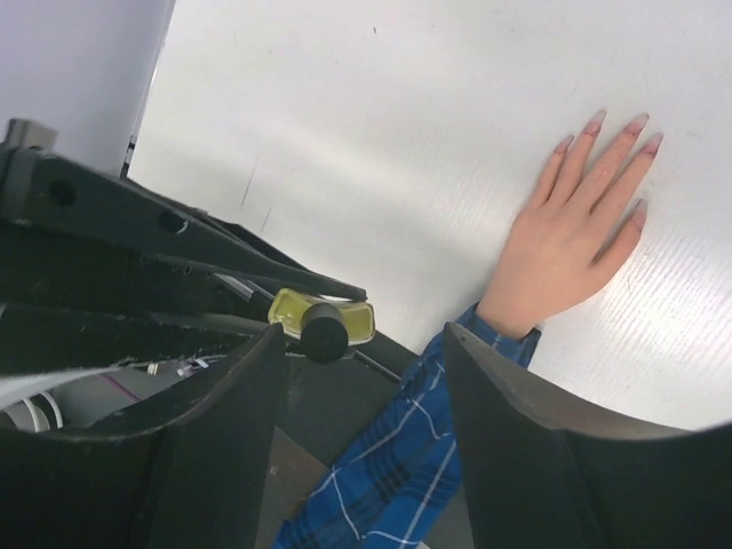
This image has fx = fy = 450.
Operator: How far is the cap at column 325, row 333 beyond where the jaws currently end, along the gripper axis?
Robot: approx. 0.7 centimeters
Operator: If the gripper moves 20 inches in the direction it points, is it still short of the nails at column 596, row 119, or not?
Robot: no
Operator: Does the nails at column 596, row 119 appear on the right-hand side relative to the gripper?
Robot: yes
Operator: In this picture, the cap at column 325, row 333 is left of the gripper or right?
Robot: left
